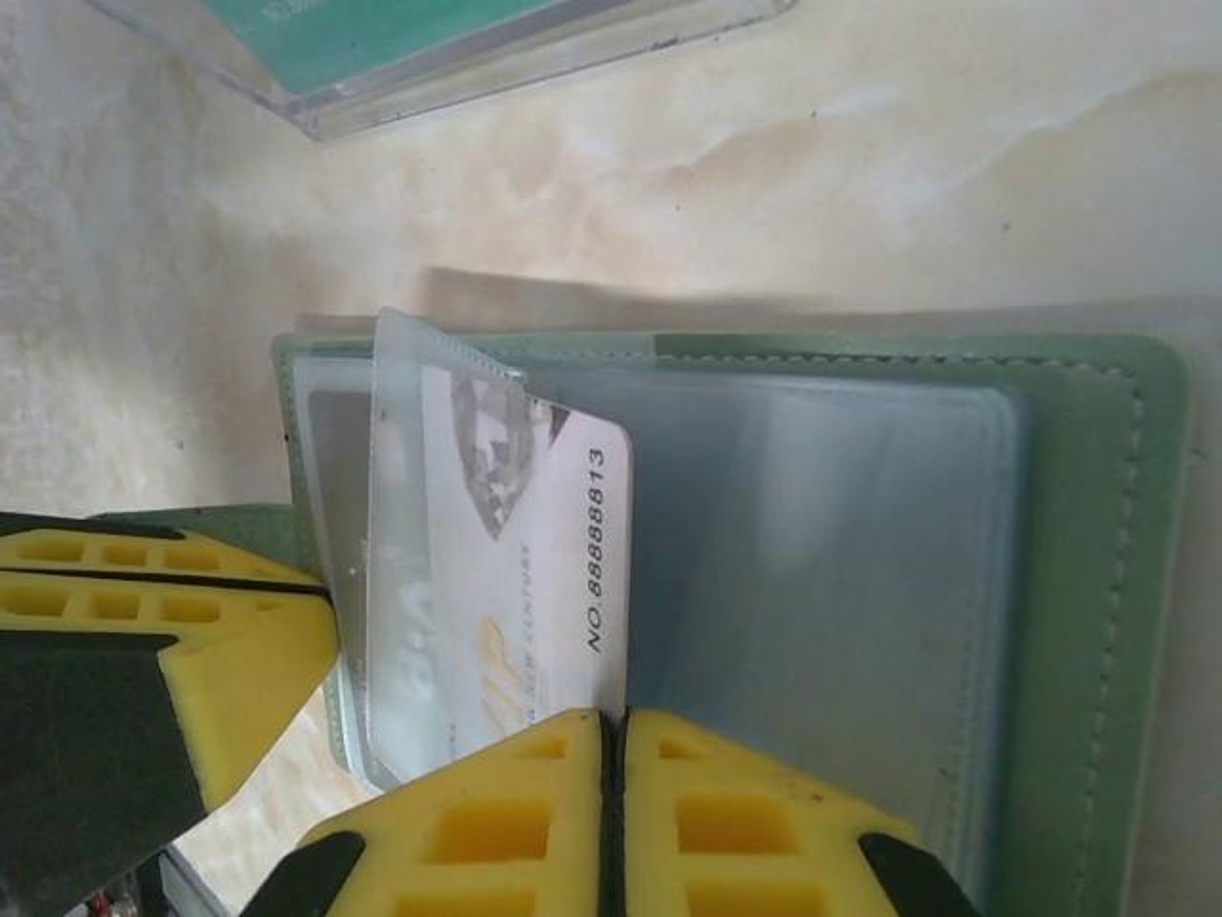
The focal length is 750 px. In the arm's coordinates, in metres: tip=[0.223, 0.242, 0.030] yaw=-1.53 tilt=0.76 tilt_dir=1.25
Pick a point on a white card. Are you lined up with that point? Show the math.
White card: pixel (545, 554)
Spot straight below the gripper: (691, 701)
Gap right in the image ≈ -0.013 m
Gap up in the image ≈ 0.023 m
Image right, in the arm's axes = (cos(yaw), sin(yaw)) = (cos(-1.53), sin(-1.53)) = (0.041, -0.999)
Image up, in the arm's axes = (-sin(yaw), cos(yaw)) = (0.999, 0.041)
Move = gap right * image right + gap up * image up = -0.013 * (0.041, -0.999) + 0.023 * (0.999, 0.041) = (0.022, 0.014) m
Goal = tip + move = (0.223, 0.242) + (0.022, 0.014) = (0.245, 0.256) m
Length of the move = sqrt(0.022^2 + 0.014^2) = 0.026 m
Lined up (within 0.02 m)? 0.026 >= 0.02, so no
